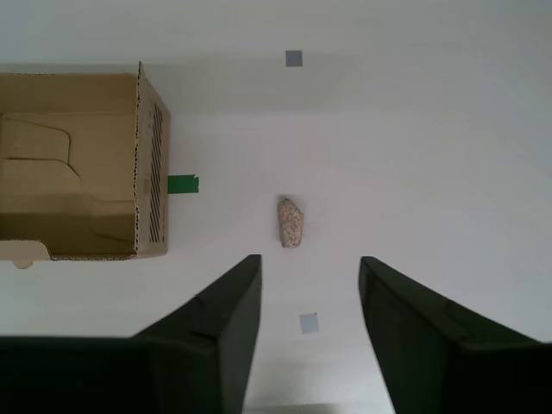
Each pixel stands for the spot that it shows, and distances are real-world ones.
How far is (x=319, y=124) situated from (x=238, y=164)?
0.414ft

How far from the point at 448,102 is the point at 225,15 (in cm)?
34.8

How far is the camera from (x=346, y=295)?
43.9 cm

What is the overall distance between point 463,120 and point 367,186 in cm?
17.4

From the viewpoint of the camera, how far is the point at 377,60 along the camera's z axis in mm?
486

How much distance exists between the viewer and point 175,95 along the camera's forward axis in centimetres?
46.6

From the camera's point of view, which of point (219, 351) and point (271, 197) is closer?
point (219, 351)

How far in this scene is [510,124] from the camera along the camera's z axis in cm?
48.0

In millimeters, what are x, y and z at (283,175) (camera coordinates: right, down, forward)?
(2, -47, 457)

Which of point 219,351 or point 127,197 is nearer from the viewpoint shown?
point 219,351

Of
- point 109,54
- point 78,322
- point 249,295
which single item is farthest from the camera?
point 109,54

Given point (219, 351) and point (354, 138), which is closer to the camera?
point (219, 351)

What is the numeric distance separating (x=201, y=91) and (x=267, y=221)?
205mm

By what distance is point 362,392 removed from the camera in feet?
1.384

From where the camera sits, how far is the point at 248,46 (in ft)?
1.579

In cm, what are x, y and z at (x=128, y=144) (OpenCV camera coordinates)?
(-20.5, -8.8, 44.6)

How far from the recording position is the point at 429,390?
67 mm

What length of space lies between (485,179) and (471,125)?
81 mm

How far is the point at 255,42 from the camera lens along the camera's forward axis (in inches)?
19.00

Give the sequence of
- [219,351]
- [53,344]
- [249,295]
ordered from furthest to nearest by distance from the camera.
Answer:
[249,295] → [219,351] → [53,344]

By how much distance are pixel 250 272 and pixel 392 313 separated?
38 mm

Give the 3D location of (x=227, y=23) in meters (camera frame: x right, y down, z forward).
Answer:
(-0.080, -0.272, 0.485)

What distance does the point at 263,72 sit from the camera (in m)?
0.477
